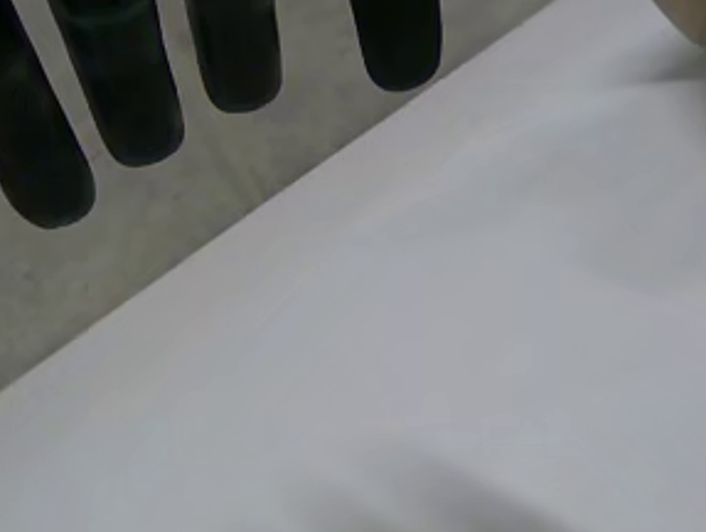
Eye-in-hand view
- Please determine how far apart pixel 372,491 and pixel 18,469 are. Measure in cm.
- approx. 25.3 cm
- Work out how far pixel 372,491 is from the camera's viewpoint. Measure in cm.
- approx. 27.9 cm
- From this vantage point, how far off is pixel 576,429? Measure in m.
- approx. 0.255 m
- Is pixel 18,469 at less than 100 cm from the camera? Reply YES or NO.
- YES
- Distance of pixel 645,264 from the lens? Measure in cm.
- approx. 31.3 cm
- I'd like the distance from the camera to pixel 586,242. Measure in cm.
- approx. 35.1 cm
